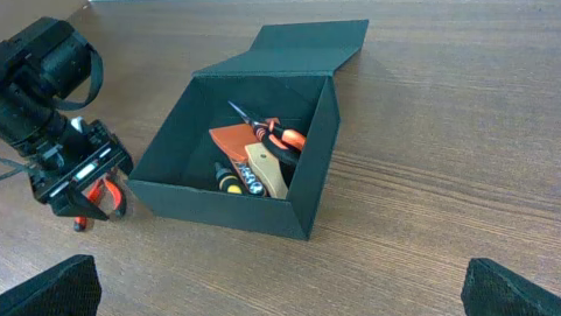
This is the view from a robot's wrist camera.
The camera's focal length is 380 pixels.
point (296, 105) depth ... 0.507 m
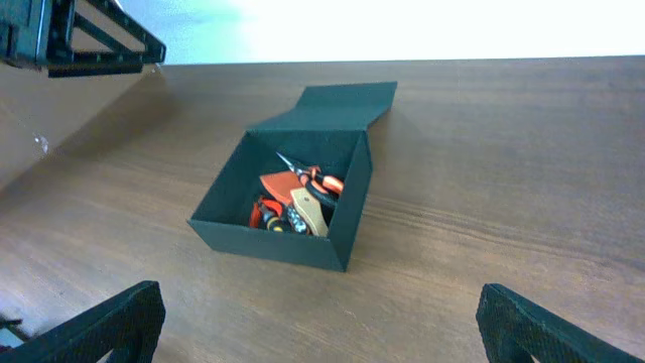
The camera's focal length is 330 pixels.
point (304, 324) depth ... 0.375 m
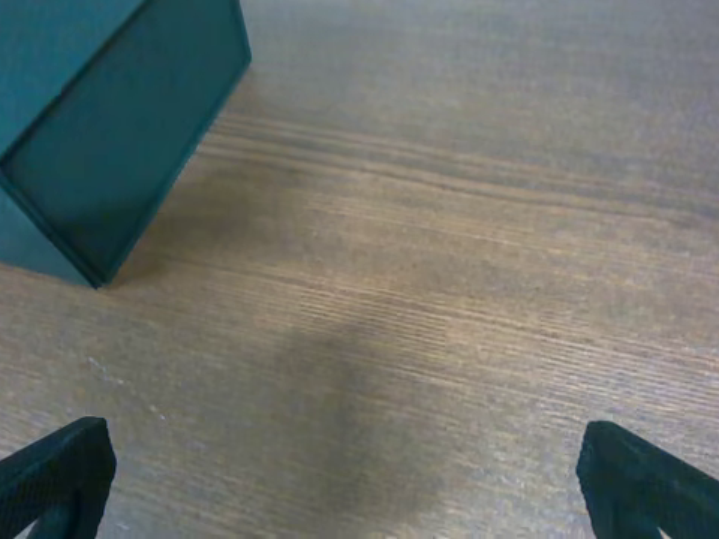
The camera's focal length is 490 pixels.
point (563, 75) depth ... 0.301 m
